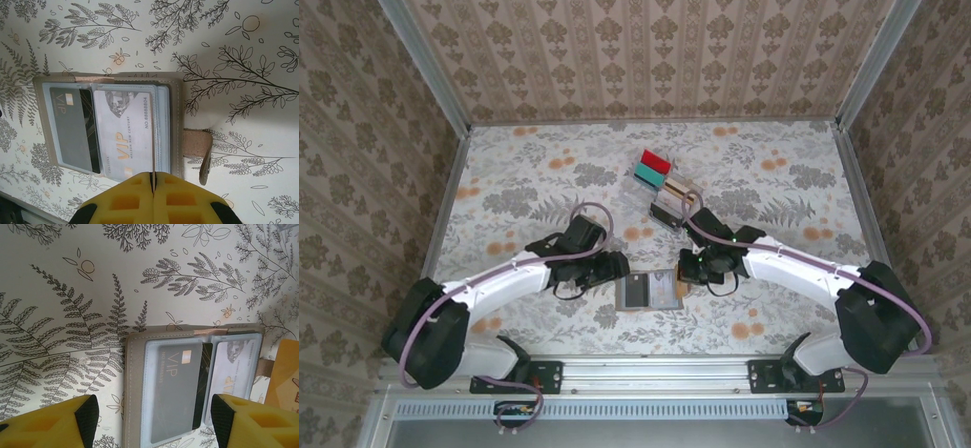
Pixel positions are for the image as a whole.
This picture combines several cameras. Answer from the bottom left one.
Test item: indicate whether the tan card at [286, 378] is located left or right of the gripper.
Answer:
Right
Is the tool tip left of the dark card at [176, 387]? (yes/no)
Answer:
Yes
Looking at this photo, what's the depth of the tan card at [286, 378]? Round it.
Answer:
Around 17 cm
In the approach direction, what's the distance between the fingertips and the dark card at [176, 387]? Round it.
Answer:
Around 5 cm
